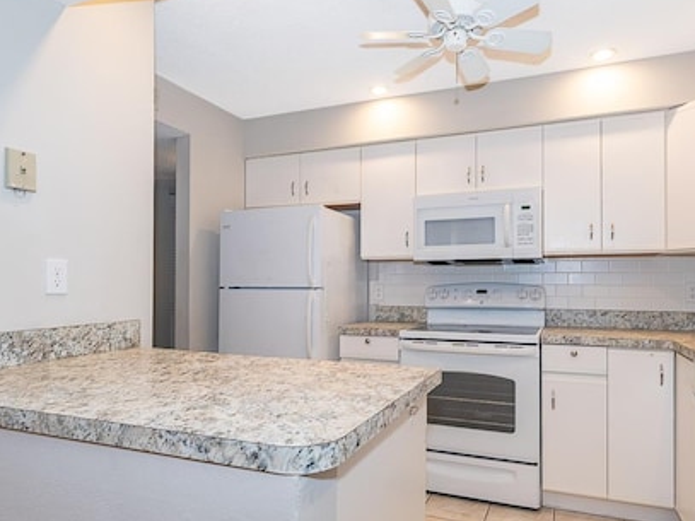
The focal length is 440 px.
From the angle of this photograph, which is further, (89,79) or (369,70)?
(369,70)

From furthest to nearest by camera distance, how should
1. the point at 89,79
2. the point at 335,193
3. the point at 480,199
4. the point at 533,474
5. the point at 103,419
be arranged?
the point at 335,193, the point at 480,199, the point at 533,474, the point at 89,79, the point at 103,419

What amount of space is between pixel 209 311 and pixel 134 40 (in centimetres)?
179

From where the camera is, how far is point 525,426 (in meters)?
2.13

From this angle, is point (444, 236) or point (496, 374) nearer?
point (496, 374)

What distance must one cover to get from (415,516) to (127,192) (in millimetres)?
1505

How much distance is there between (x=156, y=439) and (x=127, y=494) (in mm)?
158

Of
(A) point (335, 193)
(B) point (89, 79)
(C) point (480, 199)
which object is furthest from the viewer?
(A) point (335, 193)

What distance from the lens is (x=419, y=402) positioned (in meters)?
1.10

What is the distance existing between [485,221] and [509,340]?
2.41ft

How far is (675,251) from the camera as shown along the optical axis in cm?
210

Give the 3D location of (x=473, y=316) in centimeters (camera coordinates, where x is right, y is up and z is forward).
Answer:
(85, -38, 278)

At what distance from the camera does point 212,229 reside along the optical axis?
321cm

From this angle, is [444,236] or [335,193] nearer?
[444,236]

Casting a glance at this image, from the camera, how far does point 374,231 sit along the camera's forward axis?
2.95 meters

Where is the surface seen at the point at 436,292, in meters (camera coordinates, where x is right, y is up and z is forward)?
(0.62, -0.22, 2.88)

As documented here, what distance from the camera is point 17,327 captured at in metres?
1.46

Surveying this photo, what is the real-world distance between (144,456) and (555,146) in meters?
2.46

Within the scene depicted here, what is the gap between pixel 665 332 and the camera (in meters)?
2.23

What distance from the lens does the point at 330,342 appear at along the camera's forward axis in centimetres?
276

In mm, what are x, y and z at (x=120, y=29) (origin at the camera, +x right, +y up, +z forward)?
(-790, 826, 1803)

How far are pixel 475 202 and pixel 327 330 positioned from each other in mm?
1195

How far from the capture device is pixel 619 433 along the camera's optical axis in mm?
1925
